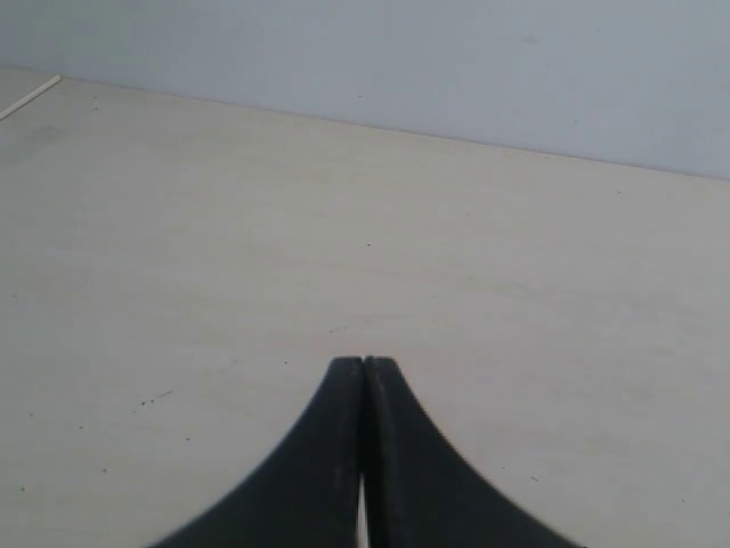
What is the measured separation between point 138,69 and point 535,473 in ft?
1.945

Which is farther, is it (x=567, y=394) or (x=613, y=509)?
(x=567, y=394)

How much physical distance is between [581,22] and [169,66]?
452 mm

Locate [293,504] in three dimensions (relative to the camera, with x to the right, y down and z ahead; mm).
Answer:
(-8, 30, 66)

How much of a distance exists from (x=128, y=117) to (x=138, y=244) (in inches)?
9.37

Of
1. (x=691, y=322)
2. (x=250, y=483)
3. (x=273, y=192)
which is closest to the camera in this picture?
(x=250, y=483)

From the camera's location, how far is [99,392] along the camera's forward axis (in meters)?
0.320

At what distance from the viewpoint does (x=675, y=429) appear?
35.1cm

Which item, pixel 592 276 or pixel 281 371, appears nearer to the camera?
pixel 281 371

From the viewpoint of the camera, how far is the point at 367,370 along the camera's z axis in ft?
0.353

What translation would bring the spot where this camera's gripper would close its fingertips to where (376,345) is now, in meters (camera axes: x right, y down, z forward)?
(0.008, 0.033, 0.257)

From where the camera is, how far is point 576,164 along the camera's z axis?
2.154ft

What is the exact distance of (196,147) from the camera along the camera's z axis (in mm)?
571

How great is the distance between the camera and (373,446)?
3.59 inches

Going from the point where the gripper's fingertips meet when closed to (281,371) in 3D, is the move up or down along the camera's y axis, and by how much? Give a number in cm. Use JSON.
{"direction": "down", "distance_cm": 4.4}

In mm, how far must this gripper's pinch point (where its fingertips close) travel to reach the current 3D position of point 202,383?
239

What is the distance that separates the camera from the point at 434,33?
1.976ft

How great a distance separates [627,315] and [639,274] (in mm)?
66

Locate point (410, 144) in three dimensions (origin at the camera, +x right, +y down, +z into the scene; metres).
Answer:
(0.054, -0.120, 0.645)

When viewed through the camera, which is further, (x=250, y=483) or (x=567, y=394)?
(x=567, y=394)

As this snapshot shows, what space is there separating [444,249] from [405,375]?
151 millimetres

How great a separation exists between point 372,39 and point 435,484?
59.6cm

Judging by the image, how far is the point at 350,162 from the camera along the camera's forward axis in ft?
1.932

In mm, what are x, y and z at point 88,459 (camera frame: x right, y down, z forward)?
(-139, 106, 287)

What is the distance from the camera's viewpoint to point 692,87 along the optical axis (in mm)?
617

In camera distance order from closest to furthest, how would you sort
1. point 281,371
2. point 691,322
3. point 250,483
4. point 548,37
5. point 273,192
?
point 250,483 < point 281,371 < point 691,322 < point 273,192 < point 548,37

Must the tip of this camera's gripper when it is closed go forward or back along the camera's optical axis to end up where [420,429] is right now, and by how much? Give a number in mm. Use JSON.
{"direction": "back", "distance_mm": 33}
